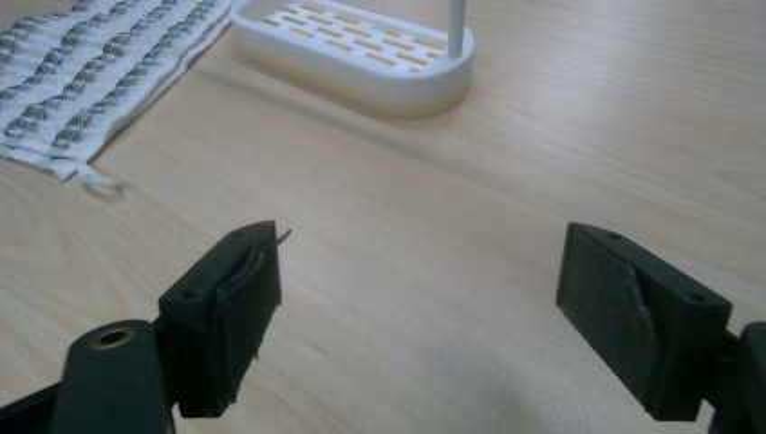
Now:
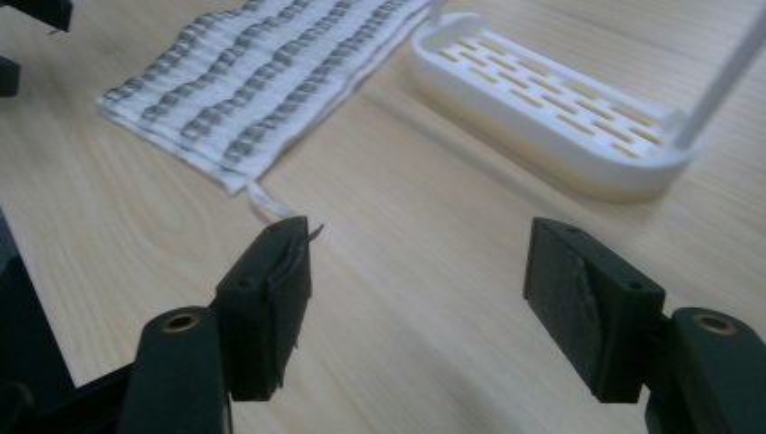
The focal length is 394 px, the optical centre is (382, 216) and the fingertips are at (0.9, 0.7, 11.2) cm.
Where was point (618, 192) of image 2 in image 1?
[417, 106]
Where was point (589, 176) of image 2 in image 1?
[389, 97]
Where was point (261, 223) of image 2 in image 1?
[96, 198]
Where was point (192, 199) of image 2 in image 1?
[20, 191]
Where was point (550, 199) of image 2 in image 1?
[366, 127]
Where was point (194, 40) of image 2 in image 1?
[15, 45]
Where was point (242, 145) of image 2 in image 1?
[70, 133]
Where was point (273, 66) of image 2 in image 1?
[105, 58]
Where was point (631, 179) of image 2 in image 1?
[420, 92]
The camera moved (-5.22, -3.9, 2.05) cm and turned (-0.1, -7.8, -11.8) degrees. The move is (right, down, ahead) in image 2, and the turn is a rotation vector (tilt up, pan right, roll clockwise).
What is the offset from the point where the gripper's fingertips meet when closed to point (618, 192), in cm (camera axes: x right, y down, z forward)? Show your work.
Match in image 1: (417, 106)
Lens distortion: small
Corrected for the turn = (417, 106) rotated by (0.1, 7.8, 11.8) degrees = (494, 118)
Shift in x = 494 - 618 = -124 px
Pixels from centre = 494 - 382 = 112 px
Depth = (focal length * move right - pixels from centre * move ahead) / shift = (394 * (-5.22) - 112 * 2.05) / (-124) = (-2056.68 - 229.6) / (-124) = -2286.28 / (-124) = 18.4 cm
Right of the camera = (x - centre x) * depth / focal length = (618 - 382) * 18.4 / 394 = 11.0 cm
Down from the camera = (y - centre y) * depth / focal length = (192 - 216) * 18.4 / 394 = -1.1 cm
Offset = (right, down, depth) - fingertips = (11.0, -1.1, 18.4) - (0.9, 0.7, 11.2) = (10.1, -1.8, 7.2) cm
Would closing now pinch that exact spot? no
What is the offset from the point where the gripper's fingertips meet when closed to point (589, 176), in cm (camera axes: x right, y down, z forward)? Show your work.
Match in image 1: (389, 97)
Lens distortion: small
Corrected for the turn = (389, 97) rotated by (0.1, 7.8, 11.8) degrees = (468, 104)
Shift in x = 468 - 589 = -121 px
Pixels from centre = 468 - 382 = 86 px
Depth = (focal length * move right - pixels from centre * move ahead) / shift = (394 * (-5.22) - 86 * 2.05) / (-121) = (-2056.68 - 176.3) / (-121) = -2232.98 / (-121) = 18.5 cm
Right of the camera = (x - centre x) * depth / focal length = (589 - 382) * 18.5 / 394 = 9.7 cm
Down from the camera = (y - centre y) * depth / focal length = (176 - 216) * 18.5 / 394 = -1.9 cm
Offset = (right, down, depth) - fingertips = (9.7, -1.9, 18.5) - (0.9, 0.7, 11.2) = (8.8, -2.6, 7.3) cm
Would closing now pinch that exact spot? no
